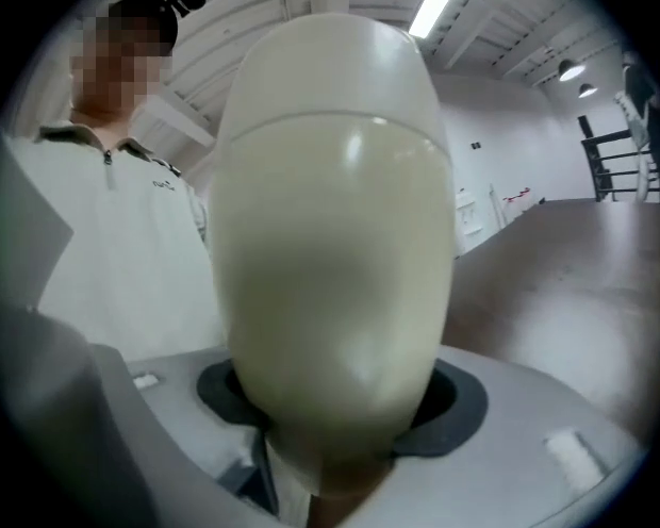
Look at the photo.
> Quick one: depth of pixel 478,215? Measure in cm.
126.3 centimeters
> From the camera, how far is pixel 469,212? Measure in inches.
50.3 inches
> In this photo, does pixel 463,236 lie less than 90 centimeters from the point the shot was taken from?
no
